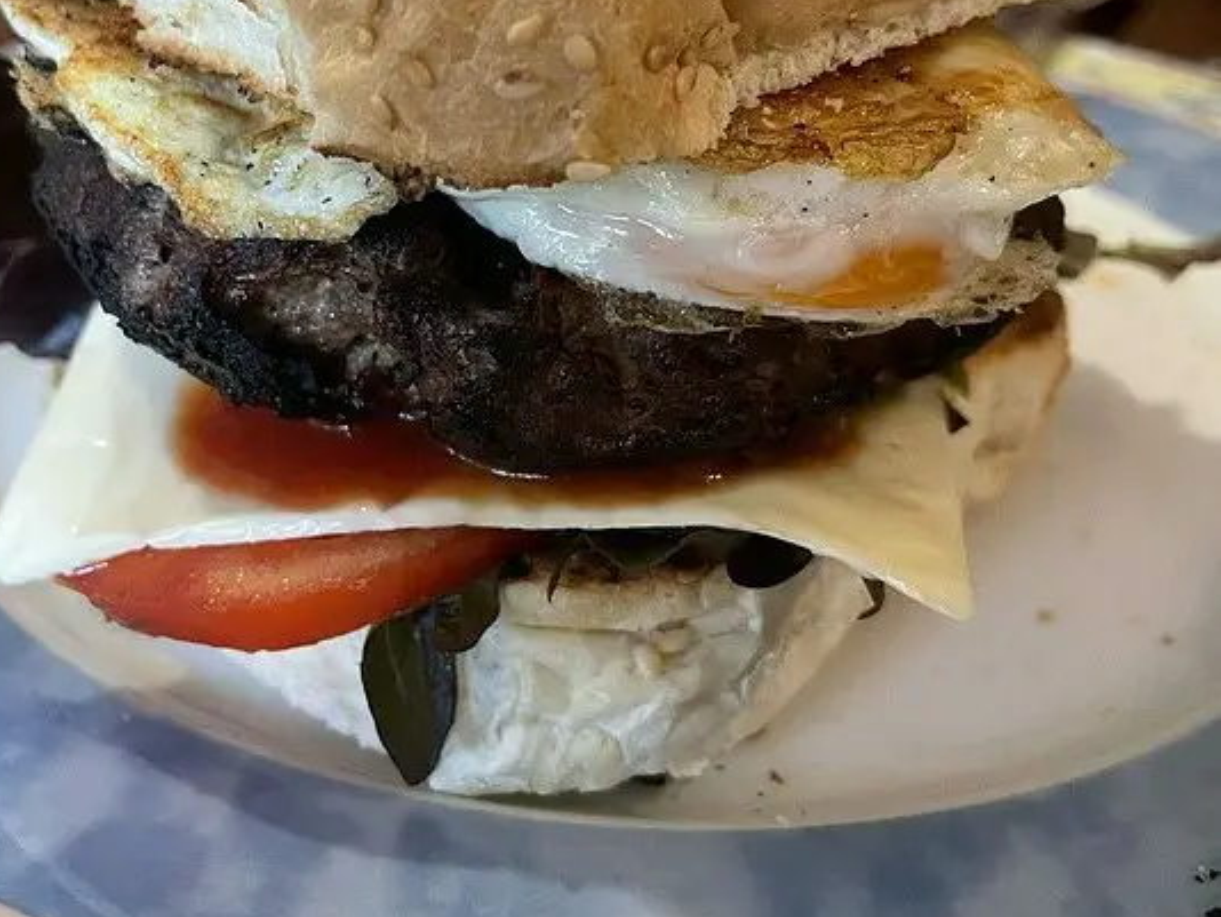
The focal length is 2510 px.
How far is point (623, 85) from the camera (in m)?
0.246
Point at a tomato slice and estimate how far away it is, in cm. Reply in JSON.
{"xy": [284, 584], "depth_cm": 28.3}
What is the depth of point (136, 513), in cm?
28.8
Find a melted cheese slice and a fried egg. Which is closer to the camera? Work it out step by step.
Melted cheese slice: pixel (165, 506), depth ≈ 28.9 cm
Fried egg: pixel (833, 195), depth ≈ 26.2 cm
Compare the depths: 26.2 < 28.9
Answer: fried egg
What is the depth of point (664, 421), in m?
0.278
